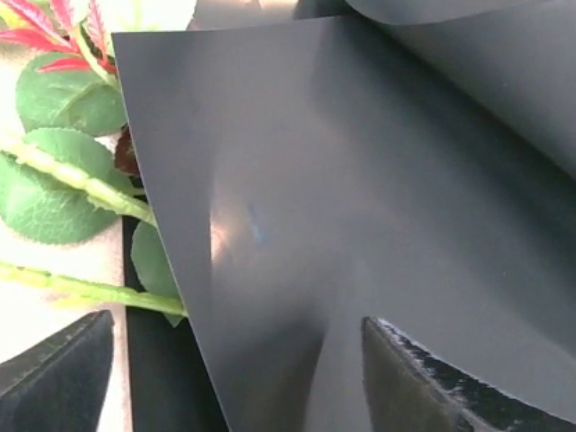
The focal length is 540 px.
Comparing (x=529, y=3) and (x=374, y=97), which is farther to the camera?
(x=374, y=97)

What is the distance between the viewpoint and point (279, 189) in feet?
0.60

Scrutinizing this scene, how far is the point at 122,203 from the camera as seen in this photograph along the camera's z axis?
0.497 ft

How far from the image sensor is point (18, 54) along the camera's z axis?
0.550ft

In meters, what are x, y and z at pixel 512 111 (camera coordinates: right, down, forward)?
(0.075, -0.035, 0.185)

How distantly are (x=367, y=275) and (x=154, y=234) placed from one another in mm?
76

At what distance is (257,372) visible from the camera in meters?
0.16

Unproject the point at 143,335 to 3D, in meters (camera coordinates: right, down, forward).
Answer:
(-0.049, 0.041, 0.180)

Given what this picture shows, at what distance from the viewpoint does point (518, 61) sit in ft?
0.56

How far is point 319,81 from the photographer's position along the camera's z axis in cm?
19.8

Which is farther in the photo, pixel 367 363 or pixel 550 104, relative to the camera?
pixel 550 104

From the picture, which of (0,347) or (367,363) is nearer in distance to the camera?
(367,363)

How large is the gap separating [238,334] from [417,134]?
107 mm

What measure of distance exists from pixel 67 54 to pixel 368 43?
111mm

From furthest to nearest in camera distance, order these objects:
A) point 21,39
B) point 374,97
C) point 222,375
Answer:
point 374,97 > point 222,375 > point 21,39

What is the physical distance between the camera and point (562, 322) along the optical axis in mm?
241

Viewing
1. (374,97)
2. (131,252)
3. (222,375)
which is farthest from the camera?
(374,97)

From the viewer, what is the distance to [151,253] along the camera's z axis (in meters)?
0.18

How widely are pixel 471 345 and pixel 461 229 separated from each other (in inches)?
1.82

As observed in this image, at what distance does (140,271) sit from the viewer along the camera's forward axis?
0.18m

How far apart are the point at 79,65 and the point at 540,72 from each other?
0.447 ft

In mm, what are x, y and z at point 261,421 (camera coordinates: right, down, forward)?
(-8, 61, 159)

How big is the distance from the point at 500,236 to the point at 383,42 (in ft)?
0.31
